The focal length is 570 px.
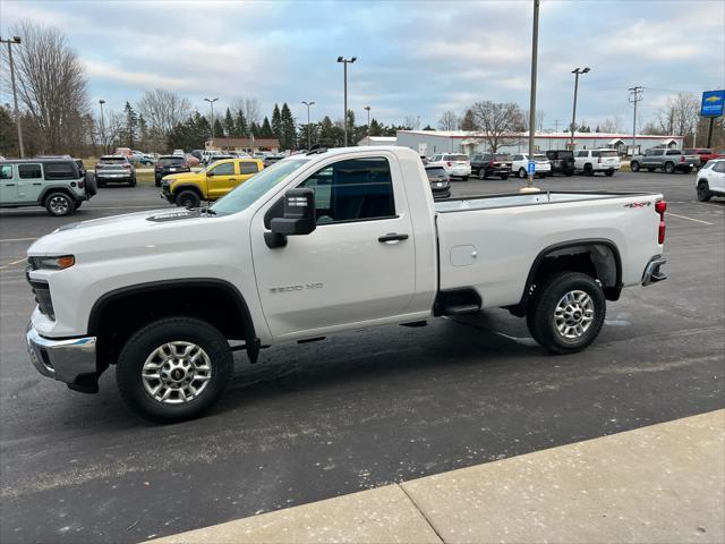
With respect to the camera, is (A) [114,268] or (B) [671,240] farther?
(B) [671,240]

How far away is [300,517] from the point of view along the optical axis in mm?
2895

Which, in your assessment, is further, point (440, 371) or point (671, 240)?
point (671, 240)

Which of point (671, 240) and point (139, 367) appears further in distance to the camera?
point (671, 240)

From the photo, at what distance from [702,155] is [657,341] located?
47737 millimetres

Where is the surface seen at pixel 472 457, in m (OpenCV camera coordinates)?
(0.69, 1.16, 3.55)

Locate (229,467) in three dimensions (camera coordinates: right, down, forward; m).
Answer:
(-0.83, 1.21, 3.52)

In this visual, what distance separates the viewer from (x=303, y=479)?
336 centimetres

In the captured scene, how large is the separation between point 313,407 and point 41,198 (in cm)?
1774

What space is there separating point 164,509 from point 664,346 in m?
4.90

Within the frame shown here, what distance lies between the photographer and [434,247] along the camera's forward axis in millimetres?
4637

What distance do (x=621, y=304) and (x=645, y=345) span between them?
1.81 m

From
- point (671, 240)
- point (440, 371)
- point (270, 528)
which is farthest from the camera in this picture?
point (671, 240)

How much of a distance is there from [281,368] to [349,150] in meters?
2.12

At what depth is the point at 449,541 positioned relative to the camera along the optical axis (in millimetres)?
2688

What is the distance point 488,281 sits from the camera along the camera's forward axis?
16.2 ft

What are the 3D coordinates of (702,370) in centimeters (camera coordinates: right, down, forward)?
(300, 86, 499)

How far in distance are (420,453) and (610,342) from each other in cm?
315

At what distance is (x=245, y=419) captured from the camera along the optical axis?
165 inches

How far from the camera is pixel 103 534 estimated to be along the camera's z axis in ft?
9.53

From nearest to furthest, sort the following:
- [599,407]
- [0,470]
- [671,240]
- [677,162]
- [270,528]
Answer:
1. [270,528]
2. [0,470]
3. [599,407]
4. [671,240]
5. [677,162]

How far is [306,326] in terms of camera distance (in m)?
4.39

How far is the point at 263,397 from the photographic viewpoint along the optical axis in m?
4.63
